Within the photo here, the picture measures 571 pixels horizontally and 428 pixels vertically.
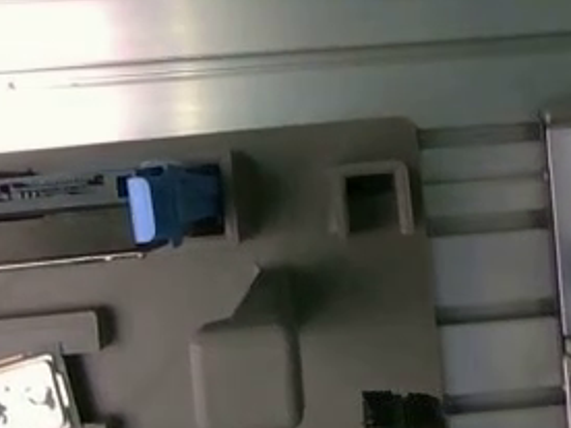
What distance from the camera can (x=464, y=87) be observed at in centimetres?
36.2

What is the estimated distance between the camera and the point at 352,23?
36.3cm

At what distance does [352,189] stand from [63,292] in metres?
0.134

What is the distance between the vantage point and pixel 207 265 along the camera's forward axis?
0.366 m

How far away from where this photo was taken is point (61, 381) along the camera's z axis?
360 millimetres

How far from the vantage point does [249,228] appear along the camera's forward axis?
364 mm

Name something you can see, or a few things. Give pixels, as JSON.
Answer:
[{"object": "grey holder", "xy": [288, 294]}]

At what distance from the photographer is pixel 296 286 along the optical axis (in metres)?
0.366

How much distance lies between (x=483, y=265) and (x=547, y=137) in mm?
64

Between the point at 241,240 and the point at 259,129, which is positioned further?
the point at 259,129

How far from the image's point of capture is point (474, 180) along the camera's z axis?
14.36 inches

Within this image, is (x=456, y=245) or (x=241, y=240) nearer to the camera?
(x=241, y=240)

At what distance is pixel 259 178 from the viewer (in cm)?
36.3

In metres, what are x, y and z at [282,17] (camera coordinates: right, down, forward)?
(-0.001, -0.089, 0.365)

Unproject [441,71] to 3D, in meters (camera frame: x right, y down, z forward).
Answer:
(0.071, -0.065, 0.362)

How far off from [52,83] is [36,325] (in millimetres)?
106

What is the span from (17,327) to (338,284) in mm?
137
